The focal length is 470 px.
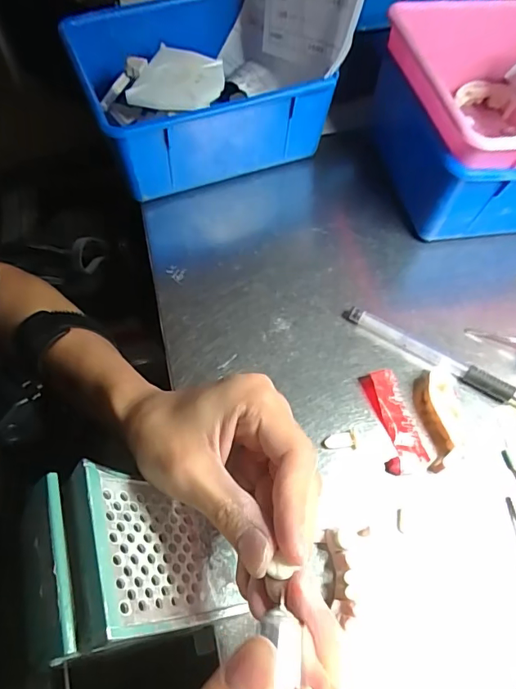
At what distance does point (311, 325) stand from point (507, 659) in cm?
21.9

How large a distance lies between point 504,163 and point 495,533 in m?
0.222

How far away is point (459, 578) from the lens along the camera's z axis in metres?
0.239

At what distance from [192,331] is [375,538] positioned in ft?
0.573

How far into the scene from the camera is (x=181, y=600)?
0.646 feet

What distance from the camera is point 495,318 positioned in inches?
13.51

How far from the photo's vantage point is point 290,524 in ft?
0.549

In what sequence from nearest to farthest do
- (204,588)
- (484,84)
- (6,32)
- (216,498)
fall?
(216,498) → (204,588) → (484,84) → (6,32)

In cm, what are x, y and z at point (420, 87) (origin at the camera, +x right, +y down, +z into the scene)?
(10.1, -15.3, 34.5)

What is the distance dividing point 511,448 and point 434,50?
0.319 m

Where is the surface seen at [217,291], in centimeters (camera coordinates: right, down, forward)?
(-3.1, -2.9, 34.2)

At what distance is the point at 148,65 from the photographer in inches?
15.73

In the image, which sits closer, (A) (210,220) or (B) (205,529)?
(B) (205,529)

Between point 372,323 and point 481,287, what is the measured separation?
9.8cm

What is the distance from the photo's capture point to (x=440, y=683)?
0.208 m

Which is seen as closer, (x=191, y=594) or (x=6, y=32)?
(x=191, y=594)

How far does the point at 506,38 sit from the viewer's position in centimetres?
42.0

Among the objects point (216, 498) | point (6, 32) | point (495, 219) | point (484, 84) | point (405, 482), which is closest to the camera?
point (216, 498)

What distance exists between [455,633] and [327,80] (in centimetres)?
36.2

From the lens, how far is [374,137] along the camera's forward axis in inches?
17.39

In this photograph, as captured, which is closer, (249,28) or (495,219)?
(495,219)

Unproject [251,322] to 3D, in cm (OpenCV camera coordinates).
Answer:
(-0.6, -0.7, 32.8)

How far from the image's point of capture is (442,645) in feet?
0.720
